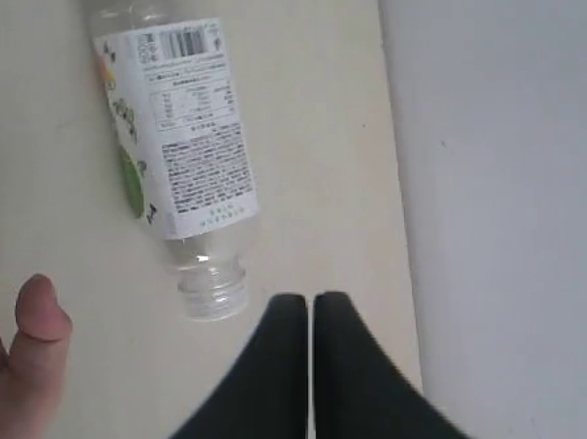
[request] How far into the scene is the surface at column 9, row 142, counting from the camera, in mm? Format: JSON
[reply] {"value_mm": 348}
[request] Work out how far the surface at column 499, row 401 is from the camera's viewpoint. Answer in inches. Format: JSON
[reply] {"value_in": 19.2}
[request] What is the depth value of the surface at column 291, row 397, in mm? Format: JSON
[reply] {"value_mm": 85}
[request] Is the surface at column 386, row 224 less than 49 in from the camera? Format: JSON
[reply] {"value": true}
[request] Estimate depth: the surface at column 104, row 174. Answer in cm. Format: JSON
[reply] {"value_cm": 37.9}
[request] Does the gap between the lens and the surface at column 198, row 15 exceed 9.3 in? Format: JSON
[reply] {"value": true}
